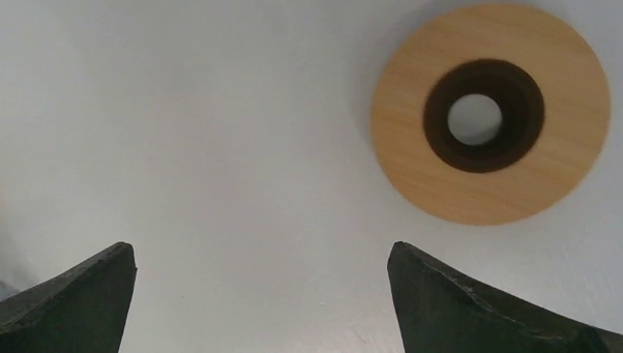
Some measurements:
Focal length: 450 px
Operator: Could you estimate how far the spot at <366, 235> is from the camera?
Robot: 29.3 centimetres
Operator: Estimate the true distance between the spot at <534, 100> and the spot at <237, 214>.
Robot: 19.0 centimetres
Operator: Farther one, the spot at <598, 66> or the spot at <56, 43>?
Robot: the spot at <56, 43>
